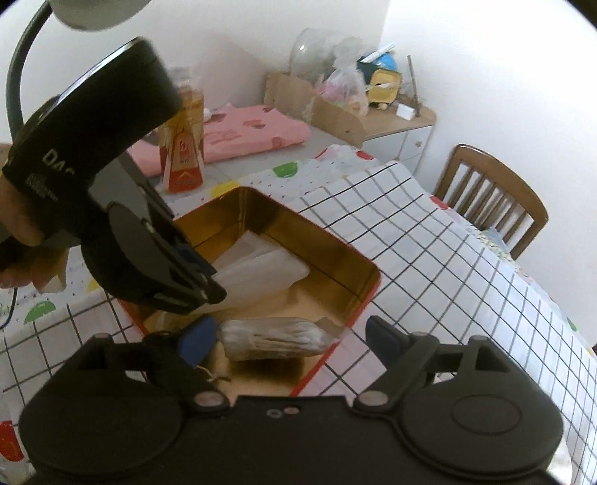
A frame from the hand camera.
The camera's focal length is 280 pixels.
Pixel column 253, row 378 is 0.0 centimetres above the table.
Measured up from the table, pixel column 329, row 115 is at 3.9 centimetres.
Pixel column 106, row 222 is 16.6 centimetres above the table.
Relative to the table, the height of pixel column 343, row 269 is 3.2 centimetres.
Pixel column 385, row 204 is 0.0 centimetres above the table.
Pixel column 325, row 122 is 1.8 centimetres above the table.
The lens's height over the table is 23.8 centimetres.
